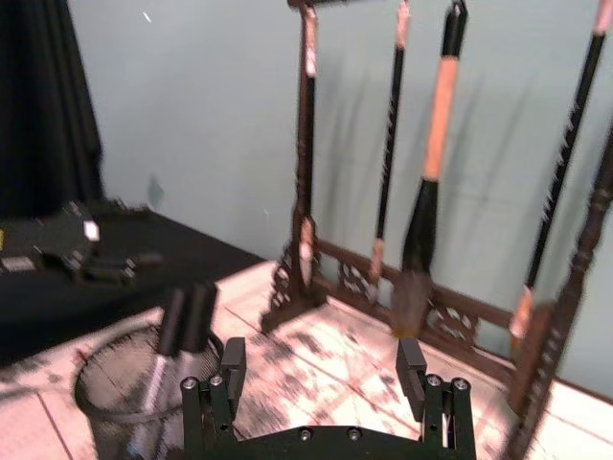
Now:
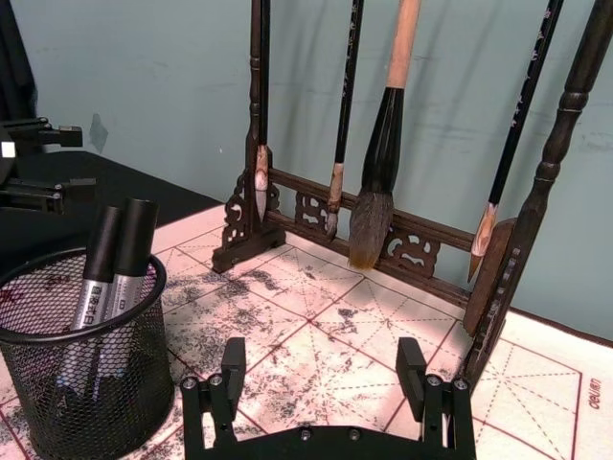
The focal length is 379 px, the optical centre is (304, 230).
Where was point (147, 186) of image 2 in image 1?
[198, 243]
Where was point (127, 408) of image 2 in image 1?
out of view
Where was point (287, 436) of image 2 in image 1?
on the gripper
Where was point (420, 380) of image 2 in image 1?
on the gripper
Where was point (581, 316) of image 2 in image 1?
out of view
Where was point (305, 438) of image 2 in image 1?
on the gripper
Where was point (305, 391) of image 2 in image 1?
out of view
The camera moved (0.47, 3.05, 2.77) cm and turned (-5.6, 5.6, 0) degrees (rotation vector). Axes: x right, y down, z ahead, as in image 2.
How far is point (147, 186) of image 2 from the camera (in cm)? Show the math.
Match in image 1: (198, 243)
Lens distortion: small
Without the rotation = (198, 243) rotated by (5.6, -5.6, 0) degrees = (157, 206)
Parallax in y = 206 - 186 = 20 px
Pixels from centre = 206 - 230 = -24 px
Depth = (focal length * move down - pixels from centre * move ahead) / parallax = (379 * 3.05 - (-24) * 2.77) / 20 = (1155.95 - (-66.48)) / 20 = 1222.43 / 20 = 61.1 cm
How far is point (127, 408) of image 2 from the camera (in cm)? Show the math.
Match in image 1: out of view, so can't triangulate
Estimated depth ≈ 21.0 cm
